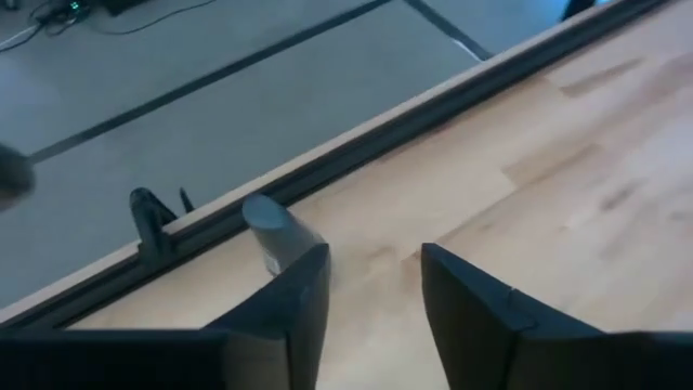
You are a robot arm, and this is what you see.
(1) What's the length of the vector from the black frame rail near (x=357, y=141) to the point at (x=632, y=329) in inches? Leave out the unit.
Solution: 9.9
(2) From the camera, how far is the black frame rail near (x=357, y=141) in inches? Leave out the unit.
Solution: 12.8
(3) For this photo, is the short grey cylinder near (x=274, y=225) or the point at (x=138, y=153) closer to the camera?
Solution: short grey cylinder near (x=274, y=225)
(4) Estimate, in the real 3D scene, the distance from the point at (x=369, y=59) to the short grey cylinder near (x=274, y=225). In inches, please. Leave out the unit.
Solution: 69.3
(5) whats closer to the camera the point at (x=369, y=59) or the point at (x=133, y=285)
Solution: point at (x=133, y=285)
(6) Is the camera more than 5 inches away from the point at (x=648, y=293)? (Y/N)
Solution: Y
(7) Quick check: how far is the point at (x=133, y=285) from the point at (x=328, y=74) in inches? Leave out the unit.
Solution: 64.1
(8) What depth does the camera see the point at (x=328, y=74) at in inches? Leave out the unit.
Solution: 69.2
